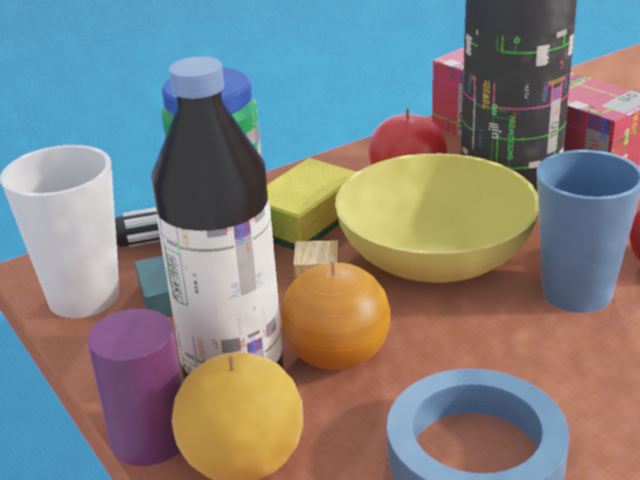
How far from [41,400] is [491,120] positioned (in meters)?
1.102

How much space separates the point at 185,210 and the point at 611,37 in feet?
8.638

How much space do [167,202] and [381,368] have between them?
0.634ft

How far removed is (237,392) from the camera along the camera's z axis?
0.536m

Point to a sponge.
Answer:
(305,202)

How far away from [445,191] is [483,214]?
40 millimetres

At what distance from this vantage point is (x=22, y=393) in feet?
5.397

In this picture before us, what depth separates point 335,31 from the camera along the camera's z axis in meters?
3.103

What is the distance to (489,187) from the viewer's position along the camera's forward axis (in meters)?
0.794

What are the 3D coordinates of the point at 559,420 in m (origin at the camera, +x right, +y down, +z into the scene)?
(0.141, 0.107, 0.567)

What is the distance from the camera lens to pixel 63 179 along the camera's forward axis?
0.727 metres

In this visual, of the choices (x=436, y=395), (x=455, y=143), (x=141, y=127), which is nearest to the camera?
(x=436, y=395)

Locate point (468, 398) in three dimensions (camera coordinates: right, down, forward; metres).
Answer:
(0.093, 0.100, 0.605)

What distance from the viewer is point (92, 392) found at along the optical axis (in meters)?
0.648

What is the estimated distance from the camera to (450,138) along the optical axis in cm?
94.8

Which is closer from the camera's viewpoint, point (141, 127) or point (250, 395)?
point (250, 395)

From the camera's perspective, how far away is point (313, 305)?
2.028 ft

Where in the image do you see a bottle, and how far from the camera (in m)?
(215, 225), 0.562 m

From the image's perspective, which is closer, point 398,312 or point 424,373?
point 424,373
